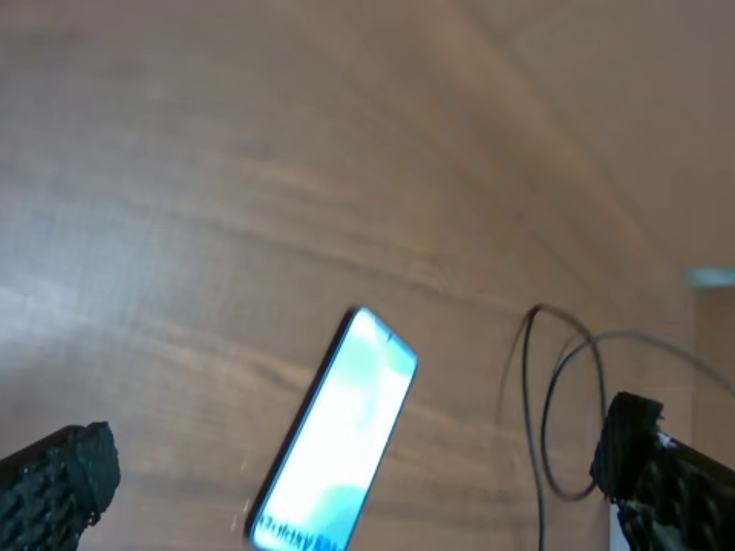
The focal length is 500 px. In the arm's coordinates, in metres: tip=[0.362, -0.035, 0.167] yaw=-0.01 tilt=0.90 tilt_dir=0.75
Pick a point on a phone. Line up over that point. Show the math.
Phone: at (305, 513)
Going straight down, the gripper lands at: (74, 383)
Gap right in the picture ≈ 0.129 m
Gap up in the picture ≈ -0.083 m
Picture right, in the arm's axes = (cos(yaw), sin(yaw)) = (cos(-0.01), sin(-0.01)) = (1.000, -0.010)
Picture up, in the arm's axes = (-sin(yaw), cos(yaw)) = (0.010, 1.000)
Move = gap right × picture right + gap up × picture up = 0.129 × (1.000, -0.010) + (-0.083) × (0.010, 1.000) = (0.128, -0.084) m
New position = tip + move = (0.362, -0.035) + (0.128, -0.084) = (0.490, -0.119) m
Length of the move = √(0.128² + (-0.084)²) = 0.153 m
Lined up to begin with (within 0.02 m)? 0.153 ≥ 0.02, so no
